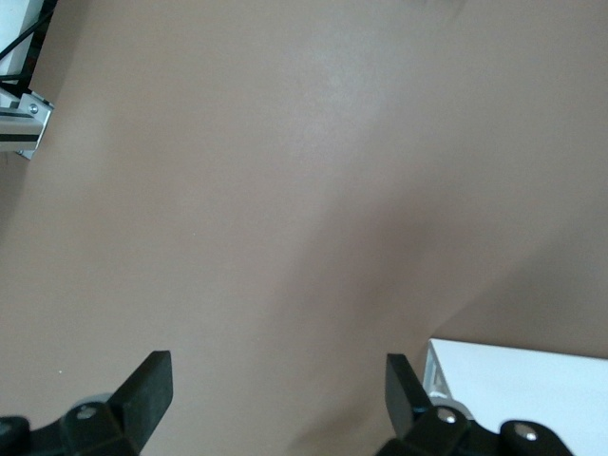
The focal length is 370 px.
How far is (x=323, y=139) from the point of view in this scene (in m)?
0.431

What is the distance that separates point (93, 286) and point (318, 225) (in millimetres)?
334

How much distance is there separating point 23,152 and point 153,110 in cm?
19.2

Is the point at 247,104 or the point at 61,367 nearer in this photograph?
the point at 247,104

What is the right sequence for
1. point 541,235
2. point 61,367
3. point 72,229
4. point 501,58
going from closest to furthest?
point 501,58
point 541,235
point 72,229
point 61,367

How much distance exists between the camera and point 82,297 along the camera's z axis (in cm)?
52.4

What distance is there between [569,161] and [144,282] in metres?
0.545

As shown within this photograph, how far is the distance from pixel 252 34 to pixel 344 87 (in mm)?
121

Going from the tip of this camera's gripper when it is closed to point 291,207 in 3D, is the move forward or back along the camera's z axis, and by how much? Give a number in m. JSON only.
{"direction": "forward", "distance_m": 0.292}

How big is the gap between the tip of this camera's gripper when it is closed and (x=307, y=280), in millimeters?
312

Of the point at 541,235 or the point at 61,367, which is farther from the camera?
the point at 61,367

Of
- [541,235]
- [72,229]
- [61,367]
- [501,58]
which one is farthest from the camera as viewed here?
[61,367]

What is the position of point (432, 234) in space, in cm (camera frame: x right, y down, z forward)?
(15.2, 0.6, 44.1)

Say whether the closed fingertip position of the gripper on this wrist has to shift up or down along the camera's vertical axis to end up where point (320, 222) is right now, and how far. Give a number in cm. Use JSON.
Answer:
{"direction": "up", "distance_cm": 6.8}

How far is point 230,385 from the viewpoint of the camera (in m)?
0.527

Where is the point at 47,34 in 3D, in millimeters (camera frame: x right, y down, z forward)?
(-315, -236, 442)

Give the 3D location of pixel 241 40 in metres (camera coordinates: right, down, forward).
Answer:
(-0.074, -0.216, 0.417)

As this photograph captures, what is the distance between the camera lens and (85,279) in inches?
20.33

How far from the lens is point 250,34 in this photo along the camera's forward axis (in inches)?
16.32

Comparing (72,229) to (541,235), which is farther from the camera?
(72,229)

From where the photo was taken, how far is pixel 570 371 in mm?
413

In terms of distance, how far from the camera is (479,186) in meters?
0.421

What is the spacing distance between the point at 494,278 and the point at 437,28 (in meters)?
0.293

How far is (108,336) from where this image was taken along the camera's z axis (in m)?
0.534

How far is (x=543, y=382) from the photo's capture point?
386 millimetres

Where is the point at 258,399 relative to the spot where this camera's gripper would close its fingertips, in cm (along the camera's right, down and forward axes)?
(-5.8, 18.5, 36.3)

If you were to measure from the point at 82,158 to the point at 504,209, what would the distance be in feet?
1.735
